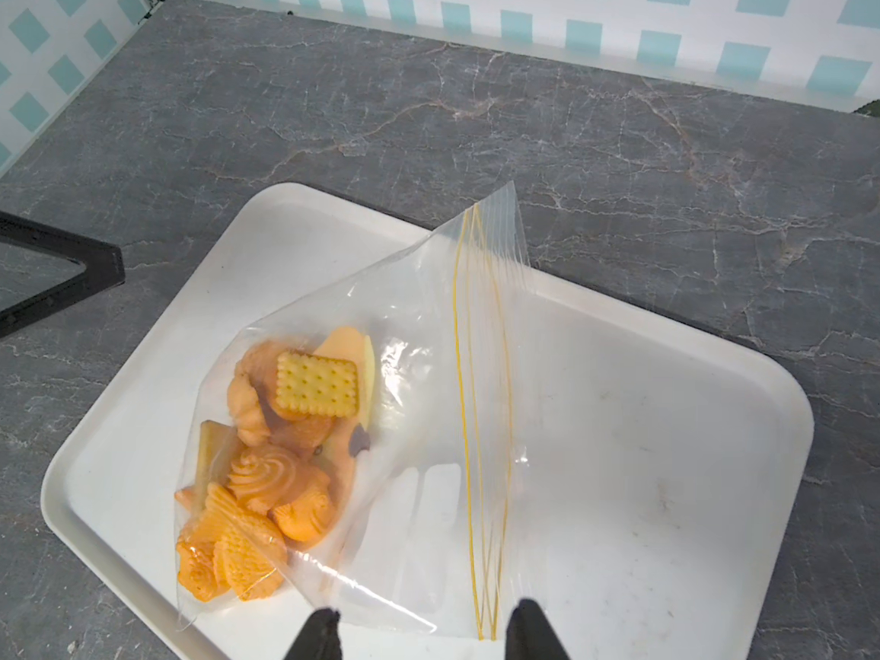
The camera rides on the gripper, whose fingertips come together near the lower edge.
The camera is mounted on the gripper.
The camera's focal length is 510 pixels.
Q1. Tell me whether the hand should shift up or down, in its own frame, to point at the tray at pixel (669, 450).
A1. down

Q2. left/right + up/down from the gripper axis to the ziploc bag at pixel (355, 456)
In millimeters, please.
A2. left 38 / down 96

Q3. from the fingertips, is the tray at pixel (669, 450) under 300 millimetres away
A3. Yep.

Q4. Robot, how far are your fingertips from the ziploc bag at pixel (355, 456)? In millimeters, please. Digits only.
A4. 212

